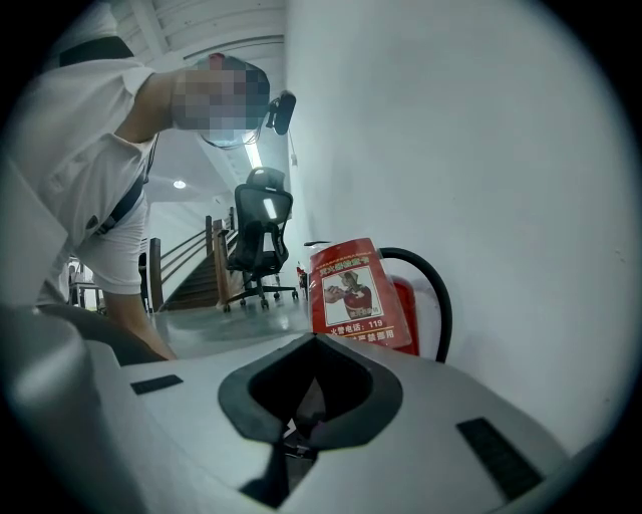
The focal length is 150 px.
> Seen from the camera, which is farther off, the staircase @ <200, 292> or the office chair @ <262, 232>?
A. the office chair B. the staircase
B. the staircase
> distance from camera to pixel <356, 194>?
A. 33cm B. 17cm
A. 33cm
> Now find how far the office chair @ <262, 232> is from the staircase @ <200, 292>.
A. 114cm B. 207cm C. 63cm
B. 207cm
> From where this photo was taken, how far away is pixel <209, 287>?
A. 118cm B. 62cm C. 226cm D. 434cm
C. 226cm
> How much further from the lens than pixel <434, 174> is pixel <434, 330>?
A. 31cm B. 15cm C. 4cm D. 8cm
C. 4cm
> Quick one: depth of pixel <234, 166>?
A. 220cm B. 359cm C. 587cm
A. 220cm
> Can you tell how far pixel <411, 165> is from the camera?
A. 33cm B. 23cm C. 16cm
C. 16cm
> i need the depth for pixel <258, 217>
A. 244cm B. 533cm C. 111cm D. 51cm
C. 111cm
